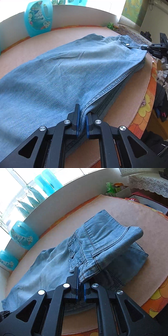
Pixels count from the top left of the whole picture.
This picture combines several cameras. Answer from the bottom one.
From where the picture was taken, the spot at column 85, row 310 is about 12.5 centimeters away.
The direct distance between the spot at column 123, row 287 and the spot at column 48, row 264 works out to 21.3 centimeters.
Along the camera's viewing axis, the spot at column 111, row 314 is 4.3 centimeters out.
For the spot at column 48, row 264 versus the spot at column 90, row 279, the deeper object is the spot at column 48, row 264.
